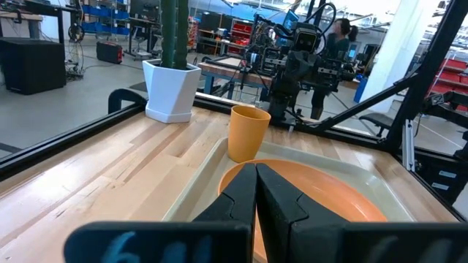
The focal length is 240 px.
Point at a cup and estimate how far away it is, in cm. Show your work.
Pixel: (247, 133)
Edge pixels: (229, 132), (263, 137)
Apparent size = sqrt((263 - 229)**2 + (137 - 132)**2) = 34 px
Physical size ~ 6.5 cm
Distance from the camera = focal length * physical size / apparent size = 240 * 6.5 / 34 = 45.9 cm
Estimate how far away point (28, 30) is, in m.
3.20
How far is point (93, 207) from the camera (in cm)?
30.7
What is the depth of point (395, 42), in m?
4.11
